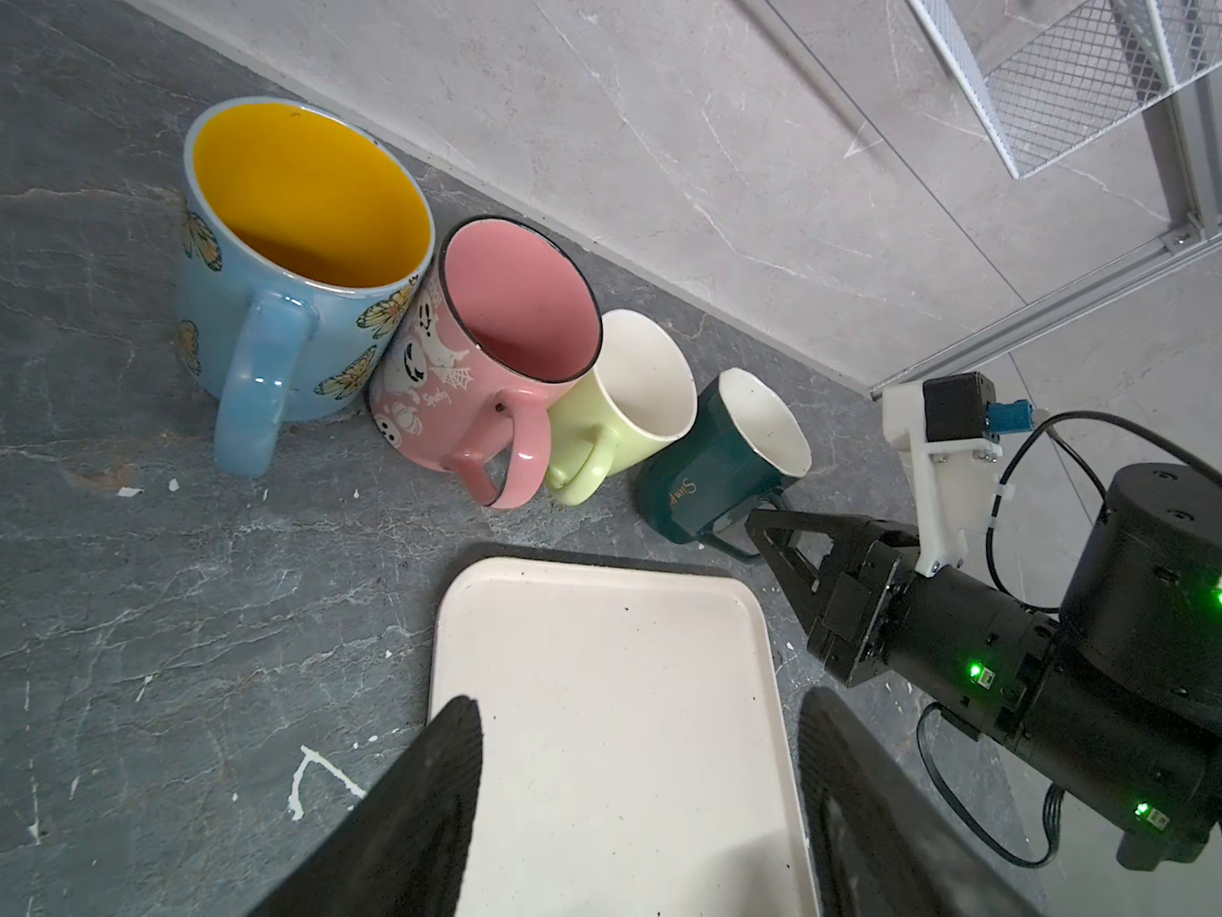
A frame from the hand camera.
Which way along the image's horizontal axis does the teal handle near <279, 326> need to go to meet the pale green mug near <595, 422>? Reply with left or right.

right

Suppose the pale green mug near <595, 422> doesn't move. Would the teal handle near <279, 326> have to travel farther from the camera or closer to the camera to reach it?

farther

